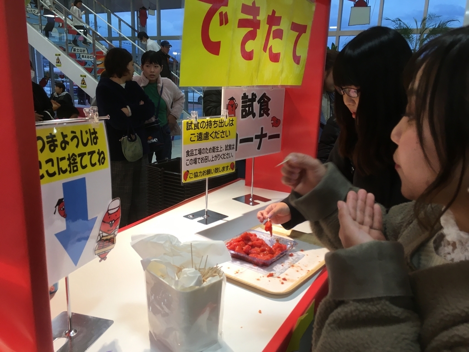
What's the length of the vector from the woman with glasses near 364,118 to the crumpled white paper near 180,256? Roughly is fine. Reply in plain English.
The distance is about 2 feet.
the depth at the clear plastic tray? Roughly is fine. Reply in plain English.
I'd say 5 feet.
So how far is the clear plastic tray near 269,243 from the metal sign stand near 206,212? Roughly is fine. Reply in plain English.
I get 1 foot.
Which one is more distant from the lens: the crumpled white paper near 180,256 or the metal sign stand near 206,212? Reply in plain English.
My answer is the metal sign stand.
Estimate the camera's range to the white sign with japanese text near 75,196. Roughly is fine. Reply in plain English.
Close to 3 feet.
